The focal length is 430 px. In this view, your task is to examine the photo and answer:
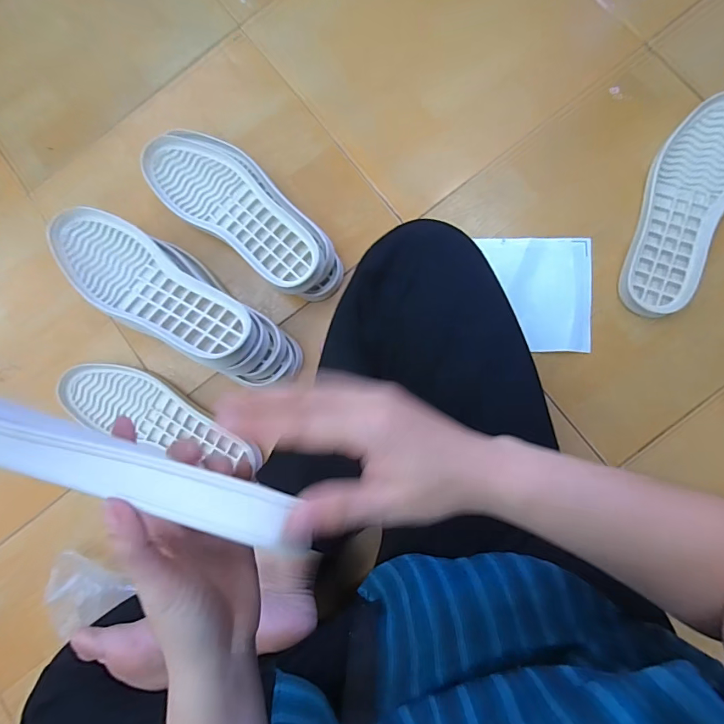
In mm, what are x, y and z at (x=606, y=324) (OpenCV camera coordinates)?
(306, -47, 544)

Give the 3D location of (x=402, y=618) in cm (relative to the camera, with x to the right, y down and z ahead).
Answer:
(3.3, 21.0, 35.4)

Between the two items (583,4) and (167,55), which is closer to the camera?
(583,4)

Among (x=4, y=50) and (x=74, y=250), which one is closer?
(x=74, y=250)

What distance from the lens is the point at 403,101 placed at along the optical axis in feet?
1.993

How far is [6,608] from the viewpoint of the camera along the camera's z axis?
573 mm

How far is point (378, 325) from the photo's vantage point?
1.271 ft

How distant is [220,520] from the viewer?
226mm

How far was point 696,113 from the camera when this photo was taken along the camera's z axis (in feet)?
1.789

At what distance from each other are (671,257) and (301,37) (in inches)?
22.85

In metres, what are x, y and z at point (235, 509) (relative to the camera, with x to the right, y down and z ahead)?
(-0.067, 0.078, 0.229)

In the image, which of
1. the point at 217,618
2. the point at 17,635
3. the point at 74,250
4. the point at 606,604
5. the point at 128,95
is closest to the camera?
the point at 217,618

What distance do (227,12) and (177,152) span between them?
0.824 ft

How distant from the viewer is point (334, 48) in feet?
2.016

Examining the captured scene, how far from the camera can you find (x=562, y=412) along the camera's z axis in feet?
1.766

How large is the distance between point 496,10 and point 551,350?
1.553 ft

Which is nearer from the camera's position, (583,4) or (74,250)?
(74,250)

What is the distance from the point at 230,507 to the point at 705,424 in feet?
1.837

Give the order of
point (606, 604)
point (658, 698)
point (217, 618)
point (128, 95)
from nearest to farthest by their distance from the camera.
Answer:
point (658, 698)
point (217, 618)
point (606, 604)
point (128, 95)

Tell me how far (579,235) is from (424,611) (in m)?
0.480

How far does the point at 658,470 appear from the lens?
0.512m

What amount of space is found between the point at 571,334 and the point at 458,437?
35.3cm

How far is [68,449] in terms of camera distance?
21.2 centimetres
